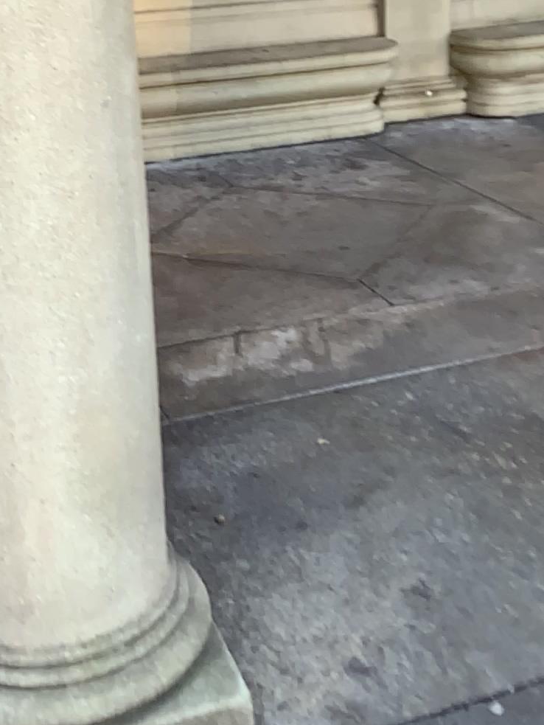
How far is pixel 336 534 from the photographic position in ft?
9.31

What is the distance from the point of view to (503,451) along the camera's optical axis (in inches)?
125

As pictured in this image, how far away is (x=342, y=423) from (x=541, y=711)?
117cm

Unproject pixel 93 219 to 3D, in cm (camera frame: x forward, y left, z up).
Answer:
(185, 28, 23)

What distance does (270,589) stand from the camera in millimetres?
2654

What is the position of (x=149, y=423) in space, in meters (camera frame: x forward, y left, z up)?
(2.06, 0.21, -0.10)

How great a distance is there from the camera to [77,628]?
2103mm

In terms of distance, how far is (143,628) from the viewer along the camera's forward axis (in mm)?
2164

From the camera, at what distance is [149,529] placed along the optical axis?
6.99ft

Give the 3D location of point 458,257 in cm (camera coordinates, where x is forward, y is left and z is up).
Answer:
(449, -72, 40)

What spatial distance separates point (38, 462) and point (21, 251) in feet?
1.19

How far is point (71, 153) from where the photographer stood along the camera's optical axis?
5.82ft

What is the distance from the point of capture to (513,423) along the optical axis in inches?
130

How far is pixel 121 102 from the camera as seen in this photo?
6.01 ft
